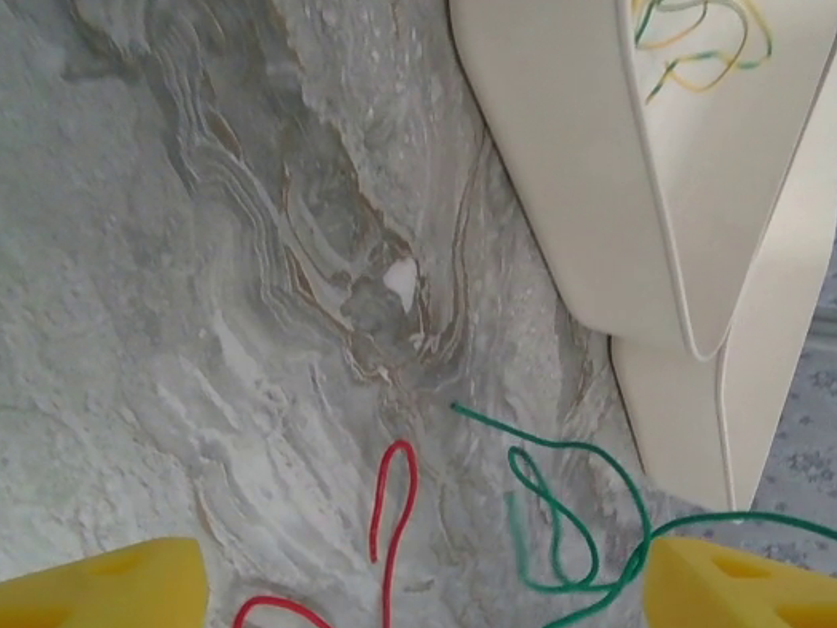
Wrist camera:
- Report the distance the white tray at (650, 198) lies ahead of the fingertips along the gripper's heading. Use a full sentence.
- Looking down the gripper's axis, the fingertips are behind the white tray at (650, 198) by 17.1 cm.
- In the camera's picture, would you move the gripper up or down to point at the white tray at (650, 198)? Use a full sentence.
- To be aimed dead at the white tray at (650, 198), I should move in my camera view up.
- Lateral offset direction of the white tray at (650, 198) relative to the TCP: left or right? Use a full sentence.
- From the hand's current position, the white tray at (650, 198) is to the right.
